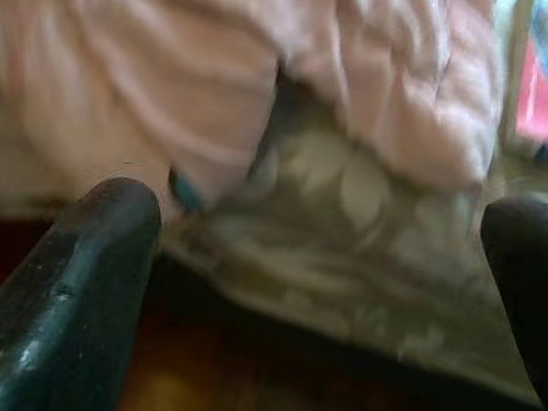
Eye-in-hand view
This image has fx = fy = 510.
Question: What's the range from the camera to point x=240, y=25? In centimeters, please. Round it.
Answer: Around 25 cm.

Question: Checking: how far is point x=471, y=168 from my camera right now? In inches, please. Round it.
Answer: Around 10 in.

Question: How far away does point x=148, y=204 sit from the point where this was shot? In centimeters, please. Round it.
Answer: Around 10 cm.

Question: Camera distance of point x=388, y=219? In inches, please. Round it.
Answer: Around 12 in.

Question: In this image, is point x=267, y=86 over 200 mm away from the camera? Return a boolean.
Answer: True

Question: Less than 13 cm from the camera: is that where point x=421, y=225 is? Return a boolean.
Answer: False

